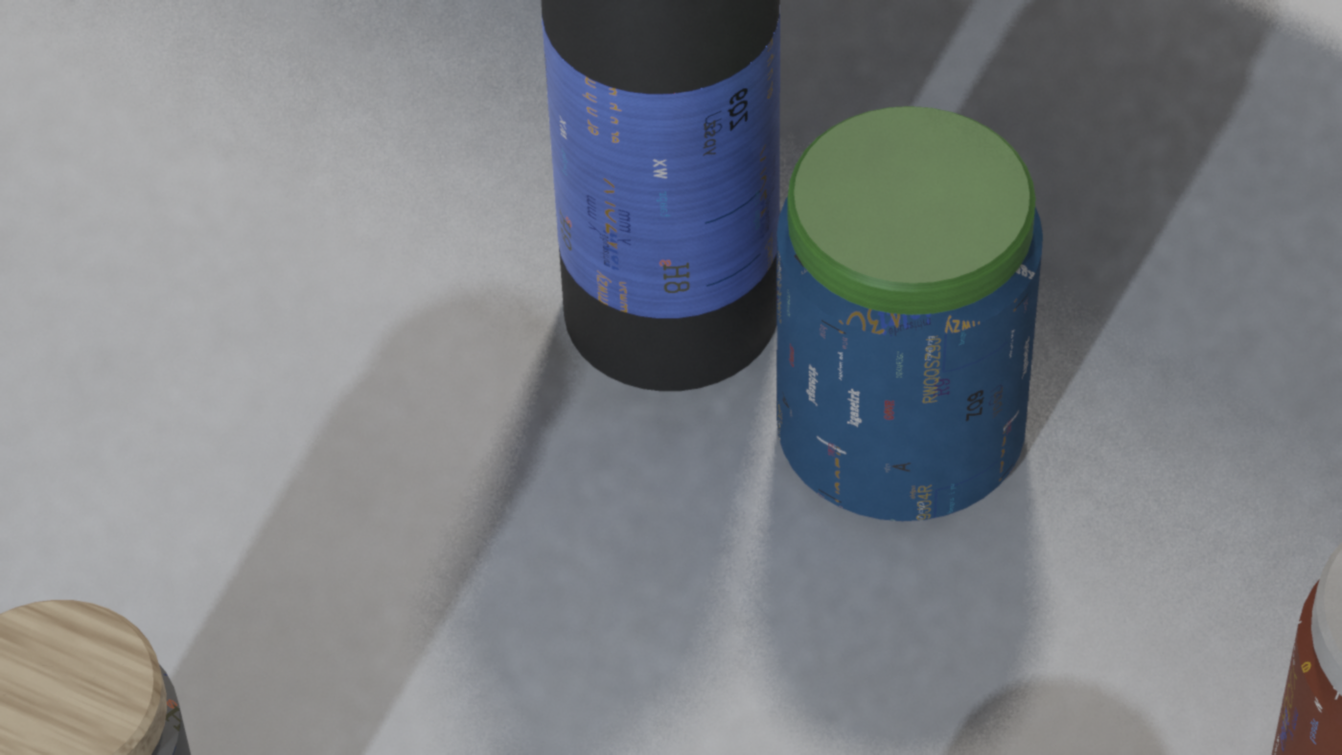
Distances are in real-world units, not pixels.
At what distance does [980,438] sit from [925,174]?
94 mm

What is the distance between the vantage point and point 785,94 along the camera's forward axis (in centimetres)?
131.1

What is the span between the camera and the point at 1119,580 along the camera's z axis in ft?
3.845

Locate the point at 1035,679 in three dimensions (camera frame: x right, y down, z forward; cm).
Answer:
(11.8, 9.8, 114.8)

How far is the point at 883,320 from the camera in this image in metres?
1.106

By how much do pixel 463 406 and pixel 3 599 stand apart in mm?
169

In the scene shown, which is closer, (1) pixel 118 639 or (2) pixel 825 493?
(1) pixel 118 639

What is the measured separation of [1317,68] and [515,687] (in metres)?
0.396

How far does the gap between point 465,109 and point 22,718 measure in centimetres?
40.2

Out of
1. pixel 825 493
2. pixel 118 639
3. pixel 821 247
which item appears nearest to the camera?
pixel 118 639

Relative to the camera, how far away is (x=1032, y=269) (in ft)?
3.676

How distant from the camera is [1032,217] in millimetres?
1111

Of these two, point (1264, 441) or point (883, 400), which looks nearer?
point (883, 400)

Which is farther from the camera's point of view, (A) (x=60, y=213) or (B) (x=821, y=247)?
(A) (x=60, y=213)

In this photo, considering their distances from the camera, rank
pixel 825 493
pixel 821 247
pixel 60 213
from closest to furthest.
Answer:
1. pixel 821 247
2. pixel 825 493
3. pixel 60 213

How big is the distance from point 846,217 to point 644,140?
0.070 metres

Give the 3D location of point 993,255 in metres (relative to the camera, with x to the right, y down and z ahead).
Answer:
(0.100, -0.038, 1.099)

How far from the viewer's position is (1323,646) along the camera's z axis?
99.2 cm

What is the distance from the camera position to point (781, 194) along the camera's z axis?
128.1 cm

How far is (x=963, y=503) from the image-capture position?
1.181 meters

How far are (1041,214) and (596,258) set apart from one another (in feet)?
0.598

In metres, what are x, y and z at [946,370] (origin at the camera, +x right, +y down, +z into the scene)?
(0.087, -0.002, 1.121)

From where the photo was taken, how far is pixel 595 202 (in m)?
1.159
